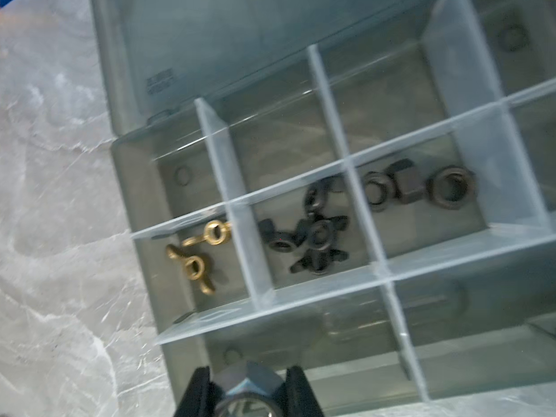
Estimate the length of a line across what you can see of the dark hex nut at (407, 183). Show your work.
Physical span ≈ 2.6 cm
Opposite edges: (397, 161), (415, 201)
Span in pixels = √((415 − 397)² + (201 − 161)²) = 44 px
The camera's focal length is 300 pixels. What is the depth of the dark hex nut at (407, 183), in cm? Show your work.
Distance from the camera = focal length × physical span / span in pixels = 300 × 2.6 / 44 = 17.7 cm
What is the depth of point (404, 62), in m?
0.205
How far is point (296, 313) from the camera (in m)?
0.222
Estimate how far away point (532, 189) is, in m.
0.139
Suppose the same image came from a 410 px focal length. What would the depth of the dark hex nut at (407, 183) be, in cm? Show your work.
Distance from the camera = focal length × physical span / span in pixels = 410 × 2.6 / 44 = 24.2 cm
